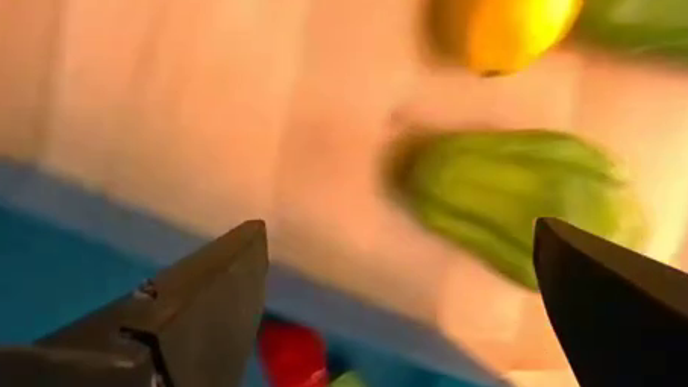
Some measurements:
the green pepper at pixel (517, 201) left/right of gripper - right
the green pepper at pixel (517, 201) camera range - 199 mm
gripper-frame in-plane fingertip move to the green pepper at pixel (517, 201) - right by 57 mm, down by 28 mm
